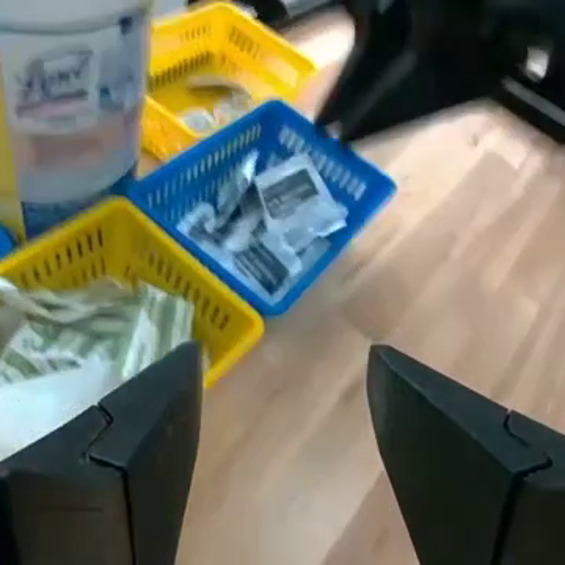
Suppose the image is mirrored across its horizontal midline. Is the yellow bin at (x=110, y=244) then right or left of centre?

left

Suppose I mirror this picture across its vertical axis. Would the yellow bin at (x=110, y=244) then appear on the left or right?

right

